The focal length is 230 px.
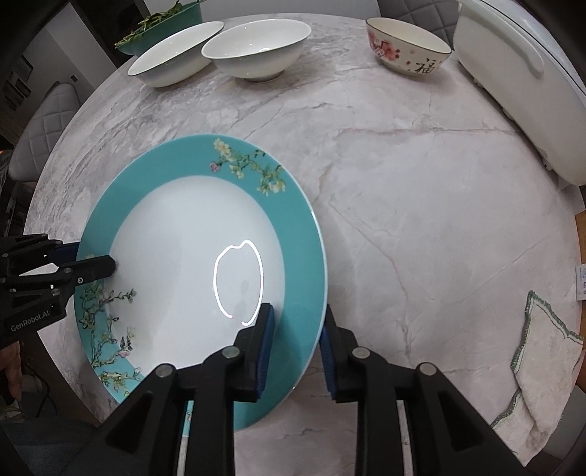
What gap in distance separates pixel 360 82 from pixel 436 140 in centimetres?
11.0

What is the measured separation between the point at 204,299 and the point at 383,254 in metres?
0.136

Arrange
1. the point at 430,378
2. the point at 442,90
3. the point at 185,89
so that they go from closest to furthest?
1. the point at 430,378
2. the point at 442,90
3. the point at 185,89

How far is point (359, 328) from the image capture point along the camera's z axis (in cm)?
14.5

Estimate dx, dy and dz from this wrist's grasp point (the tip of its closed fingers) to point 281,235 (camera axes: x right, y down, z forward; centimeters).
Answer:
(-0.9, -4.8, 1.5)

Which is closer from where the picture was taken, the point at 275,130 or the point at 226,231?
the point at 226,231

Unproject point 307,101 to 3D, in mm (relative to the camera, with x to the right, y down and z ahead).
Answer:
(14, -157, 194)

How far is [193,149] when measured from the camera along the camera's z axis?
14.9 cm

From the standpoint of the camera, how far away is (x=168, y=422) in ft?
0.155

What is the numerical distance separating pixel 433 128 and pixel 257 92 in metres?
0.196

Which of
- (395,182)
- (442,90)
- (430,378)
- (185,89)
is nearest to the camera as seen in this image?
(430,378)

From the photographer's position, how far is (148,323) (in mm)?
154

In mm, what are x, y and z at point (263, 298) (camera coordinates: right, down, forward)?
(-21, 30, 149)

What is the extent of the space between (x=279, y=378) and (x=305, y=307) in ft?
0.139

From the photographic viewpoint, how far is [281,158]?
0.179 m

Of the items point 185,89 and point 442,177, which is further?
point 185,89

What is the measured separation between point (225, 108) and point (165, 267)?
0.587 feet

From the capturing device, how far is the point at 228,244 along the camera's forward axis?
0.160 metres

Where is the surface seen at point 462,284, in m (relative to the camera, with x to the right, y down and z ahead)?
(0.135, 0.025, 0.143)

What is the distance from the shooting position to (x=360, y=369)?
0.072 meters

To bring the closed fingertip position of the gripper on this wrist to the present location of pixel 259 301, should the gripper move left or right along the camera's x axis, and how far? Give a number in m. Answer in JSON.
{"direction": "left", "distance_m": 0.024}

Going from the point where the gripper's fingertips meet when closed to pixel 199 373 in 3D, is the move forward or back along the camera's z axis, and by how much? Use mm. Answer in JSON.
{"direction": "back", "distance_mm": 58}

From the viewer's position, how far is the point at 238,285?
15.5cm

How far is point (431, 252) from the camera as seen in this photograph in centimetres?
15.1

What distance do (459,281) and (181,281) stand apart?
22.1 cm

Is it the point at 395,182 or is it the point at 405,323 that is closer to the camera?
the point at 405,323

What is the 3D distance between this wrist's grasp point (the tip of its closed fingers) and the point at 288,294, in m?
0.014
